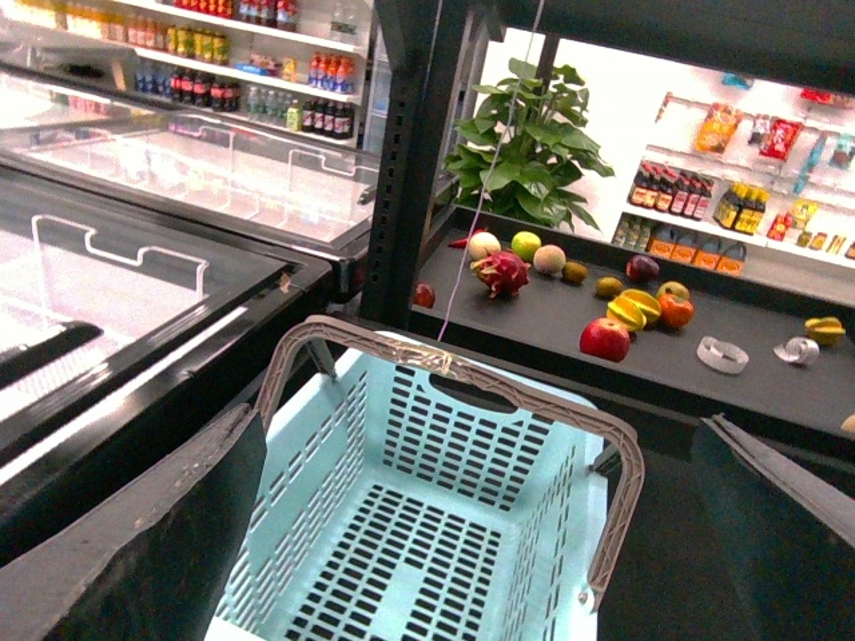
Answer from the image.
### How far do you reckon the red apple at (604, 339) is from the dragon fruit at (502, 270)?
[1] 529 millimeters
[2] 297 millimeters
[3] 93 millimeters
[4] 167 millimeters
[2] 297 millimeters

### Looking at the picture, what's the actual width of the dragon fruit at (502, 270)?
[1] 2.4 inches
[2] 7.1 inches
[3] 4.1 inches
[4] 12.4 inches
[3] 4.1 inches

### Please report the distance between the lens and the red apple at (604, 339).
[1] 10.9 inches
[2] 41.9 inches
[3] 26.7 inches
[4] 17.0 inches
[2] 41.9 inches

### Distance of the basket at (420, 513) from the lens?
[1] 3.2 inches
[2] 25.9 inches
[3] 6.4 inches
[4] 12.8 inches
[2] 25.9 inches

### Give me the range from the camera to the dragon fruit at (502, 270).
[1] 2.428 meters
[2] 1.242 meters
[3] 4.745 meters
[2] 1.242 meters

